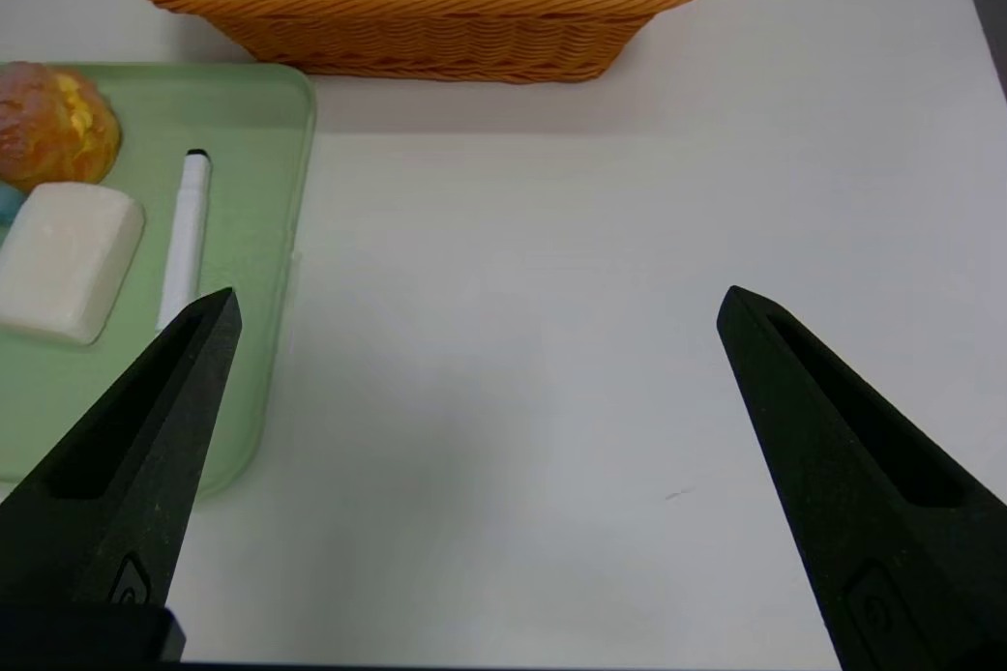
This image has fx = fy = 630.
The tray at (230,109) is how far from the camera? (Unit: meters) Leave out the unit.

0.392

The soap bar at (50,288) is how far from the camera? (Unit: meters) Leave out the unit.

0.321

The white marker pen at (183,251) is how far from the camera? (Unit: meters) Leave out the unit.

0.338

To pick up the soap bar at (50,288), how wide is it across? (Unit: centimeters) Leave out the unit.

6.4

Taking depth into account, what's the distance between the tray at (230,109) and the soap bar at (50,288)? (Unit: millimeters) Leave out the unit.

154

